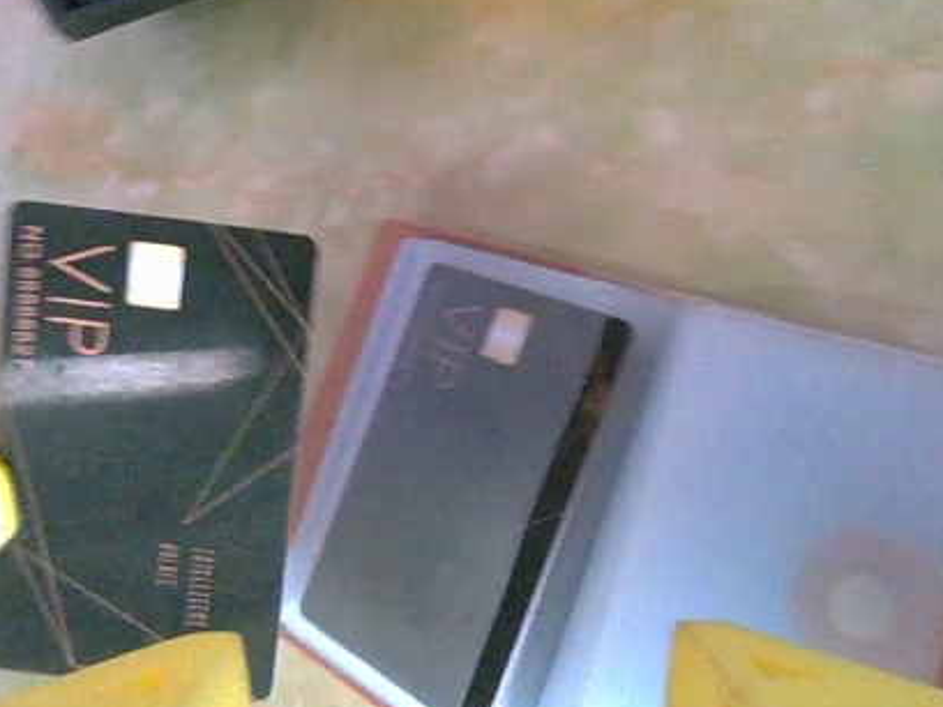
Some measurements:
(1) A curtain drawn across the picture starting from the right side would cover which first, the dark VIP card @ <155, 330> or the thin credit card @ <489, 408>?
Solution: The thin credit card
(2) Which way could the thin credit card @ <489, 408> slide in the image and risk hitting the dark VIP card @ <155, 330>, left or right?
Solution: Left
